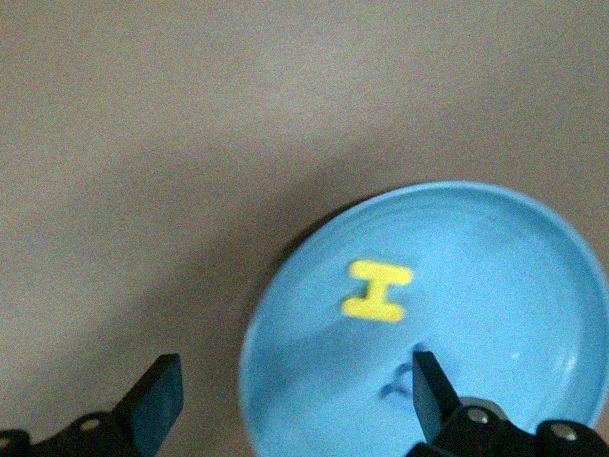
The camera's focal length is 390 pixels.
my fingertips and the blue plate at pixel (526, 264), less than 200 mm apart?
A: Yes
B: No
A
